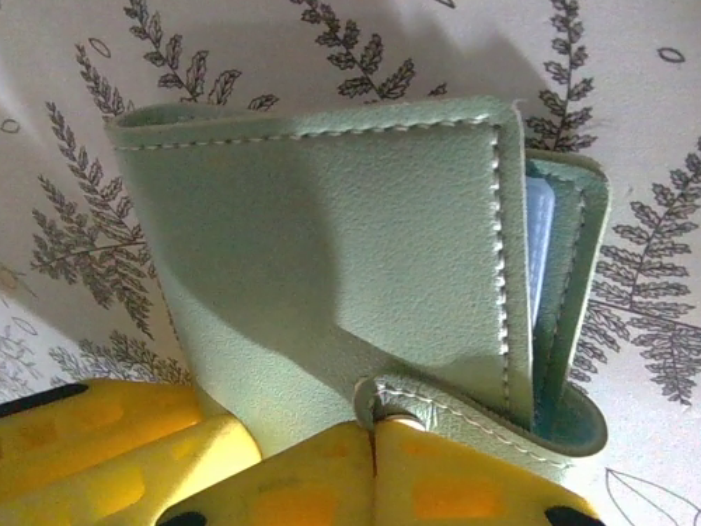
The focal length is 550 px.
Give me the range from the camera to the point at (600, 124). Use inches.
2.9 inches
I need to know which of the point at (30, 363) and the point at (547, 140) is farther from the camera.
the point at (30, 363)
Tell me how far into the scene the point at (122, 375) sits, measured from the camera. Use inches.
6.3 inches
